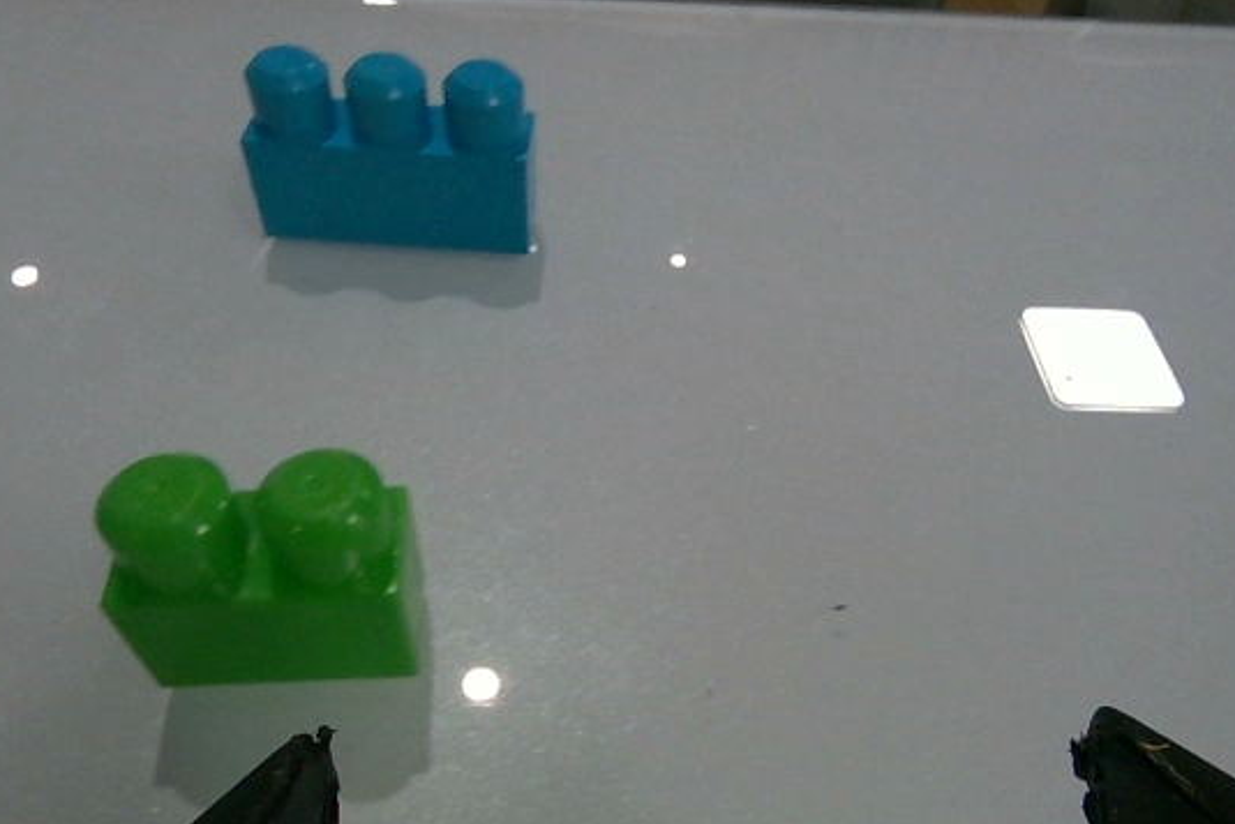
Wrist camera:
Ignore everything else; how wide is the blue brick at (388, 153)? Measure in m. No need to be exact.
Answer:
0.06 m
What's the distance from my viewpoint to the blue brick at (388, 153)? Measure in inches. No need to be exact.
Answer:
12 in
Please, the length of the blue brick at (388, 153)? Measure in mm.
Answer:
94 mm
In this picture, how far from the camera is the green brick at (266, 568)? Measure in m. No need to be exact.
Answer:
0.20 m
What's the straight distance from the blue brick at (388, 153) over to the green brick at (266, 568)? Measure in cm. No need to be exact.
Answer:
17 cm
